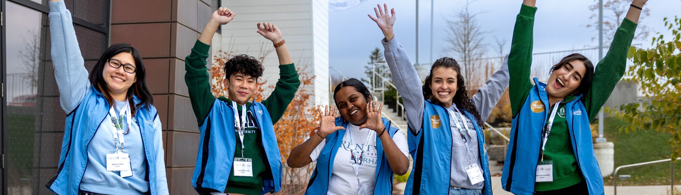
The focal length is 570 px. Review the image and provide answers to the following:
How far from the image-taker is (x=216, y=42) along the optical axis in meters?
11.1

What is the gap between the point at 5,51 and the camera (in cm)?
441

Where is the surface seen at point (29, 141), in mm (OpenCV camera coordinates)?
(-2513, 352, 4633)

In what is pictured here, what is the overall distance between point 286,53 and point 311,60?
753 cm

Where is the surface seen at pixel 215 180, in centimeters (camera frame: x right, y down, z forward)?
(-69, 46, 319)

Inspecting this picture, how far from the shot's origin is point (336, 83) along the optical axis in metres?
22.8

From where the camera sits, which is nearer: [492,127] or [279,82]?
[279,82]

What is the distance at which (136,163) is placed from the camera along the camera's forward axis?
113 inches

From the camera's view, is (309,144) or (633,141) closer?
(309,144)

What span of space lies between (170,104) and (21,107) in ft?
4.33

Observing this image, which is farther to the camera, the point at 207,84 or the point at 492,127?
the point at 492,127

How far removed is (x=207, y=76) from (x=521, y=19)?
1.83 metres

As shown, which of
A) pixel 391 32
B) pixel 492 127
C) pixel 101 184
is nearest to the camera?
pixel 101 184

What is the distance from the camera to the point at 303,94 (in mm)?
9250

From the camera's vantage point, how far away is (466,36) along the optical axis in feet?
72.3

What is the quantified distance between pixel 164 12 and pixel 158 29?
17 centimetres

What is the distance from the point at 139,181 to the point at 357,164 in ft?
3.98

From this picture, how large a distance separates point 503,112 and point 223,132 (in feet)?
53.4

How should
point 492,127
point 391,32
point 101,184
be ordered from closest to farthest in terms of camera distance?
point 101,184 → point 391,32 → point 492,127

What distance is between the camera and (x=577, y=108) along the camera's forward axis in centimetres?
318

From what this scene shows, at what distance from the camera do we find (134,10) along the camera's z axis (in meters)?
5.67

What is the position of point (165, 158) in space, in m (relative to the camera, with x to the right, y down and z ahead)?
(-1.69, 0.59, 5.54)

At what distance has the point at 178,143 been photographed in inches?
221
